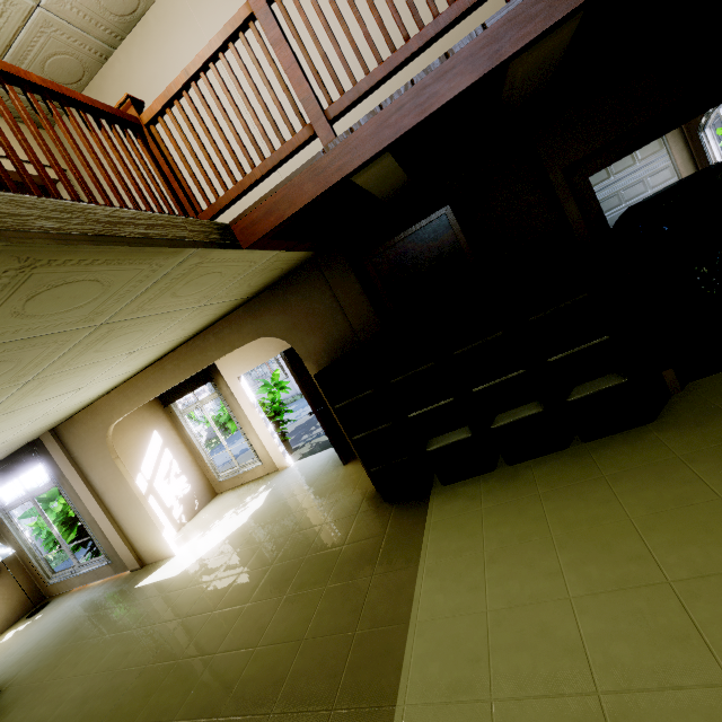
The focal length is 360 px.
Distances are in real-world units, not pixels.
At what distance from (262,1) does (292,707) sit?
433 cm

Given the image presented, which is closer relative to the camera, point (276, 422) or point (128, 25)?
point (128, 25)

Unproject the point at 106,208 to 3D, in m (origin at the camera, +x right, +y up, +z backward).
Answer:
(-1.17, 0.70, -1.66)

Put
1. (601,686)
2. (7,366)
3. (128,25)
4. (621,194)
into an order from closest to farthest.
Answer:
(601,686), (7,366), (128,25), (621,194)

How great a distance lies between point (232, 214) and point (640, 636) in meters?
4.71

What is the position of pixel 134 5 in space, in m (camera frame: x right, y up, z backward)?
(-2.27, 3.57, -3.62)

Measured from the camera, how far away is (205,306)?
3.51 metres

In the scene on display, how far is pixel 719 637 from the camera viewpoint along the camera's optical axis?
5.27ft

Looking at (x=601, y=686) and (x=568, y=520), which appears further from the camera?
(x=568, y=520)

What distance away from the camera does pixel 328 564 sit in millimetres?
3590

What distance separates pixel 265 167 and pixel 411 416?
2.63 meters

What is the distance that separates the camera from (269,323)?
432 centimetres

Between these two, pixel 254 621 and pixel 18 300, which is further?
pixel 254 621

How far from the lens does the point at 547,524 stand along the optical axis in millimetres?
2680

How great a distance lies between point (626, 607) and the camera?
1904 millimetres

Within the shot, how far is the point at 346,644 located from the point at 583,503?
201 centimetres

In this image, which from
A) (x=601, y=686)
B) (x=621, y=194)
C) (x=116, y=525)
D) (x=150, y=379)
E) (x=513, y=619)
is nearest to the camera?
(x=601, y=686)

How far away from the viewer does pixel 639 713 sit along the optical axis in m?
1.51

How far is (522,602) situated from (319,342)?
300cm

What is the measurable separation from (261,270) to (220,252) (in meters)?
0.96

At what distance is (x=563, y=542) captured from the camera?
8.09 feet

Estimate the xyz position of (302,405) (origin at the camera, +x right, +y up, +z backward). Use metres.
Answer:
(-2.68, -2.06, -16.66)

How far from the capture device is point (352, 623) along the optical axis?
2.74 m
